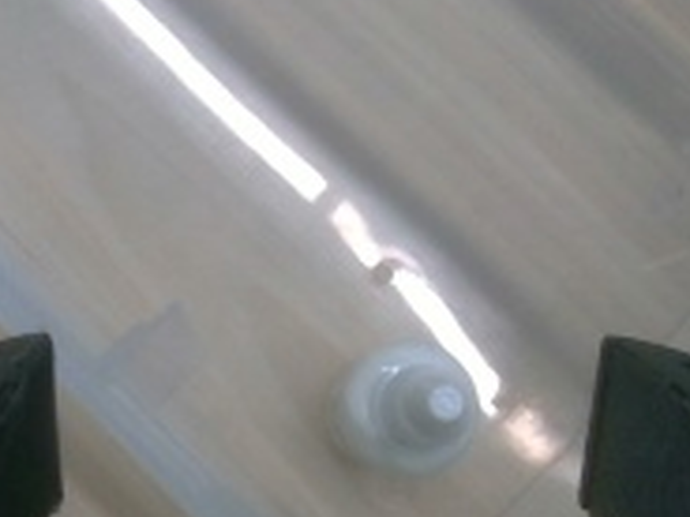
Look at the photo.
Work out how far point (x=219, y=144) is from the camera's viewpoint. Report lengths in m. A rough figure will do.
0.25 m
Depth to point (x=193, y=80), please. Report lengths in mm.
250 mm
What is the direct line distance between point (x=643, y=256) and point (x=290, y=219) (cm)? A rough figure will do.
10 cm
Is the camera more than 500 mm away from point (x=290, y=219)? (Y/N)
N
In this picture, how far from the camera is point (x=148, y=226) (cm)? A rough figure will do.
24 cm
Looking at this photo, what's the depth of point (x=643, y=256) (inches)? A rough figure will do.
10 in
